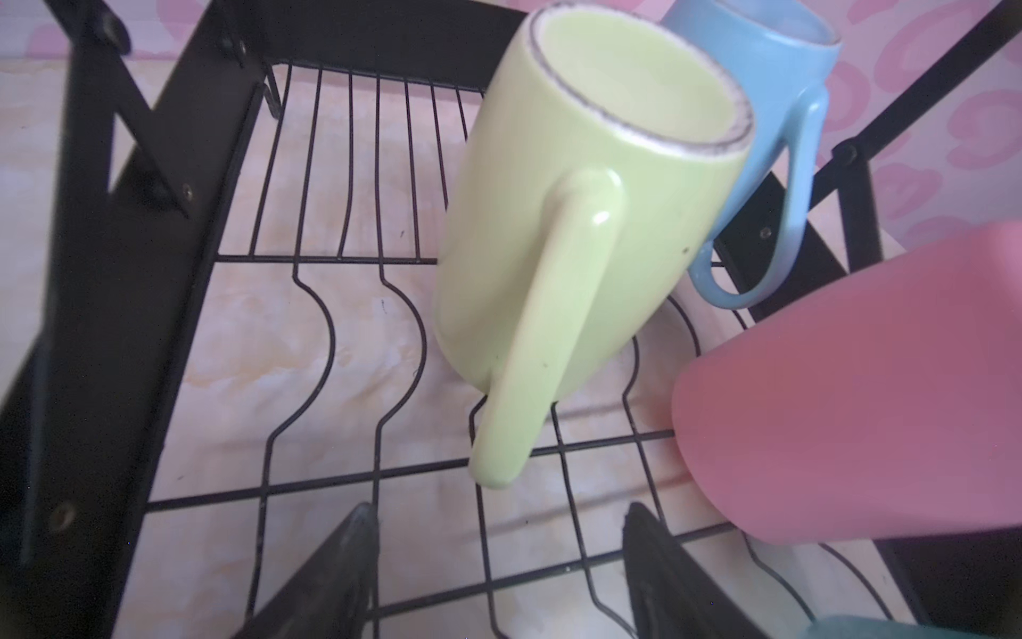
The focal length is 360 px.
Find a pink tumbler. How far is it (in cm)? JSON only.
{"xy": [849, 418], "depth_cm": 10.1}
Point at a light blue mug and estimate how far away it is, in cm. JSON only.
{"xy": [768, 41], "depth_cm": 12.0}
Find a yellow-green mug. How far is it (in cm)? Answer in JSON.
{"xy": [612, 136], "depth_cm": 6.9}
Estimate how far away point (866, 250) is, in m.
0.155
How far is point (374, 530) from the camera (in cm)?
9.2
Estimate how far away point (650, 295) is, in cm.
9.4
